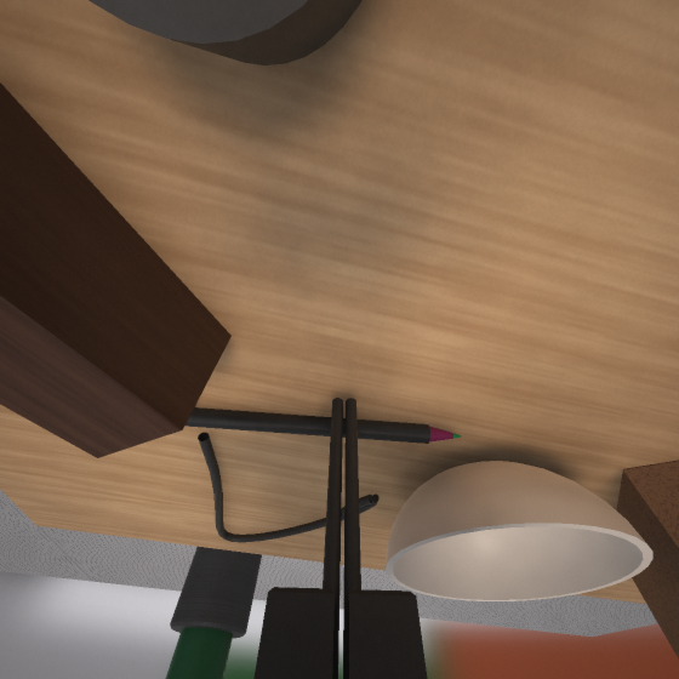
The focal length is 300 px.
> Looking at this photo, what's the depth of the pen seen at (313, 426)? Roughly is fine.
5 inches
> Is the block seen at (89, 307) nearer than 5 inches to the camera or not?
Yep
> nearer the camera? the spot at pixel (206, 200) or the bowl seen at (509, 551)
The spot at pixel (206, 200)
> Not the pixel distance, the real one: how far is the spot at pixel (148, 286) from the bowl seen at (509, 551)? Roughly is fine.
8 inches
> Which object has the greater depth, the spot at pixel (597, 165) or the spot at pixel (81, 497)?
The spot at pixel (81, 497)
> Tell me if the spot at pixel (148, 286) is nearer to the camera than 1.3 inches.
Nope
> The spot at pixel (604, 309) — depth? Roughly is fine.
3 inches
